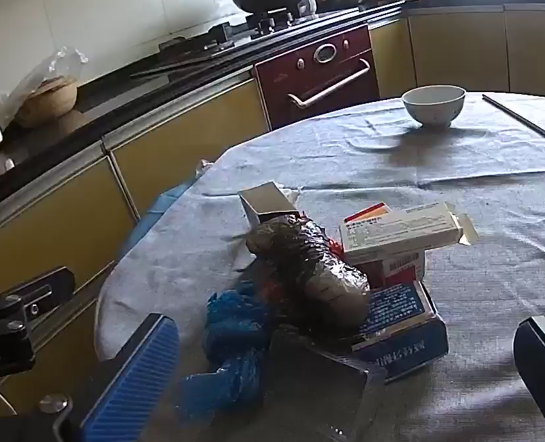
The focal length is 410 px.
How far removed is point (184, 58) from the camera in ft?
3.45

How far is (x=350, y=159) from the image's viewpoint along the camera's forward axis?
0.64 meters

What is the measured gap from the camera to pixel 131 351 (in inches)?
3.92

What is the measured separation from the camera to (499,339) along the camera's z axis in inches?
11.00

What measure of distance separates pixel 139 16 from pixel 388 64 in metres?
0.95

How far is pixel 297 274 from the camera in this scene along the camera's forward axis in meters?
0.31

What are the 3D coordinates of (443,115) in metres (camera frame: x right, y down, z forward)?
(0.289, -0.180, 0.629)

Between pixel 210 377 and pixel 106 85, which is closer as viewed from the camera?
pixel 210 377

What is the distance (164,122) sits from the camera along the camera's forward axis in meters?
0.79

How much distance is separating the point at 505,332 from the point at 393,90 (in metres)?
1.42

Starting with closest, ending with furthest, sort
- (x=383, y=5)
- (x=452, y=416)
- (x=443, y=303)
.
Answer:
(x=452, y=416)
(x=443, y=303)
(x=383, y=5)

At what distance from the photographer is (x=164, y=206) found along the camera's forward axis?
0.67 meters

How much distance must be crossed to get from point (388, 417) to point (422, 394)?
31 mm

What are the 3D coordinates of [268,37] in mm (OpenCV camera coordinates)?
(-25, -498, 1031)

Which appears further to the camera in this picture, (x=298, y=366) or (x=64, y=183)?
(x=64, y=183)

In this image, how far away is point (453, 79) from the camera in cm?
151.5

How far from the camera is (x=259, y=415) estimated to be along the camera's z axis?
0.30m

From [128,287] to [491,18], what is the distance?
1.57m

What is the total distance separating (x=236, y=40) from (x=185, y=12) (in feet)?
1.36

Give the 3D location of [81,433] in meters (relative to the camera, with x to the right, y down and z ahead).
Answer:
(-0.043, 0.046, 0.072)

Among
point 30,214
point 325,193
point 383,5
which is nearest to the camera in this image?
point 325,193

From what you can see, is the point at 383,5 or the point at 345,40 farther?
the point at 383,5

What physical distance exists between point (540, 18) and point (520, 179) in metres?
1.21
